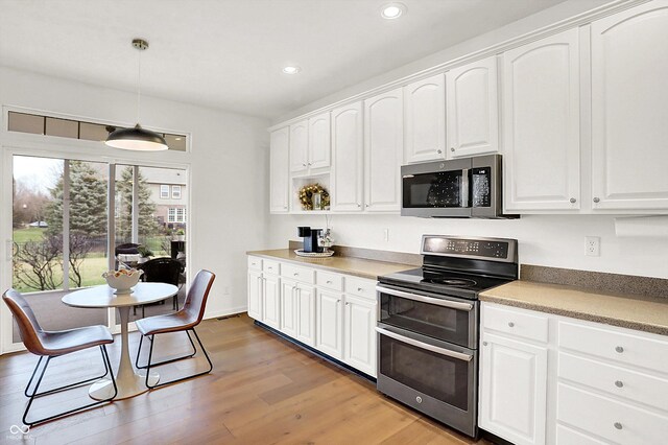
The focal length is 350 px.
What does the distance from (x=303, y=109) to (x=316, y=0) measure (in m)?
2.29

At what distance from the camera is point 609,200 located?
1895mm

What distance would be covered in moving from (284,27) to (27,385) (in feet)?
10.6

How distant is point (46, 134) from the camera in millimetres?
3531

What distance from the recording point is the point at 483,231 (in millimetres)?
2727

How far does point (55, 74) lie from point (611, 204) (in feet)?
15.5

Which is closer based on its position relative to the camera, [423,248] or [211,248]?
[423,248]

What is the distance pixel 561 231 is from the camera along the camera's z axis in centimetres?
233

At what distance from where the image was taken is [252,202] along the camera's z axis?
16.2 ft

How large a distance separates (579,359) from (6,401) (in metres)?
3.70

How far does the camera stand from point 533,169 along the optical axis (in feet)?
7.09

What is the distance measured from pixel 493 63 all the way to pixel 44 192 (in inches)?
168

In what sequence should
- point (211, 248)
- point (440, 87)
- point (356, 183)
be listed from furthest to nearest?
point (211, 248) > point (356, 183) > point (440, 87)

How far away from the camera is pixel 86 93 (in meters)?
3.70

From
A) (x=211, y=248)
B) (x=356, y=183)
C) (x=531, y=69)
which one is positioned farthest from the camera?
(x=211, y=248)

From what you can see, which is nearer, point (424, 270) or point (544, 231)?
point (544, 231)

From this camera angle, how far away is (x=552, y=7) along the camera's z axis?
7.73ft

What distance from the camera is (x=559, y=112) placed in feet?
6.72

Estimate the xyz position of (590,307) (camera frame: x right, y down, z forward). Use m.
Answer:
(1.29, 0.43, 1.77)

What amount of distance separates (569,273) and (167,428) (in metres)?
2.77

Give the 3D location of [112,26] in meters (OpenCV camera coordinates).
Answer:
(-1.64, -1.45, 2.59)

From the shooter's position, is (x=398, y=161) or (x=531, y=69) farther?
(x=398, y=161)

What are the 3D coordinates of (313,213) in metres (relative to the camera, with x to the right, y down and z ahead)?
(-0.22, -0.10, 3.87)
